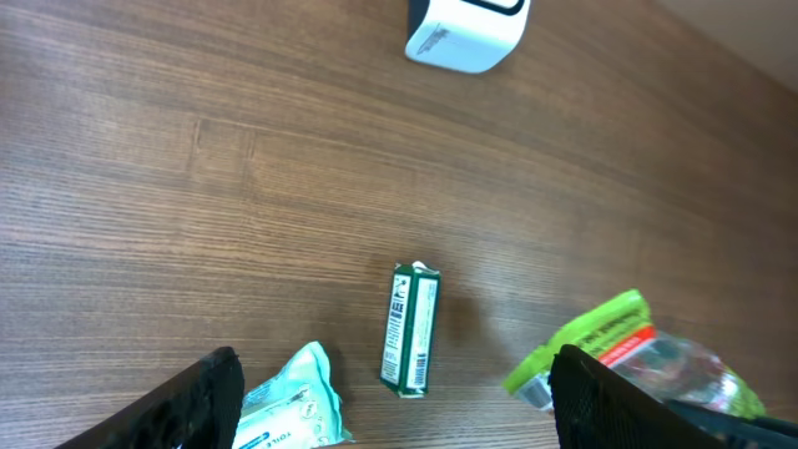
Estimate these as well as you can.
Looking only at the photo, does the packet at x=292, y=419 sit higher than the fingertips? no
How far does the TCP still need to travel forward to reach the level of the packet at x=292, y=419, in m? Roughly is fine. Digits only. 0.10
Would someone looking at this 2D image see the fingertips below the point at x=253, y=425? no
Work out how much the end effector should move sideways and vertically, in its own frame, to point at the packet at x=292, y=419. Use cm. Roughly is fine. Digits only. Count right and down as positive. [-7, 15]
